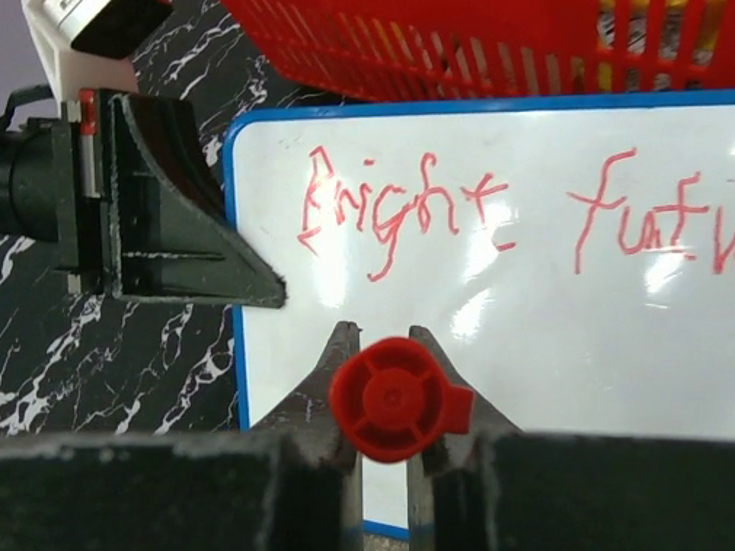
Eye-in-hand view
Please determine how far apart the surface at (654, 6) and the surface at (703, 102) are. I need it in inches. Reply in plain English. Around 2.2 inches.
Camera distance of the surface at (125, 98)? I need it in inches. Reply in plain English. Somewhere near 10.4 inches.
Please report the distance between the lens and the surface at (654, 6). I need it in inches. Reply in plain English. Roughly 9.2 inches.
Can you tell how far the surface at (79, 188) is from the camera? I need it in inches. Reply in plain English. I'd say 10.8 inches.
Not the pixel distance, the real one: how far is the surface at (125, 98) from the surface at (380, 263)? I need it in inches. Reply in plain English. Straight line: 5.5 inches.
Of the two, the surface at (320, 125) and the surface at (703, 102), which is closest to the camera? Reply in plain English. The surface at (703, 102).
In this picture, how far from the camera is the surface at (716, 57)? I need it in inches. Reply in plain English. About 9.4 inches from the camera.
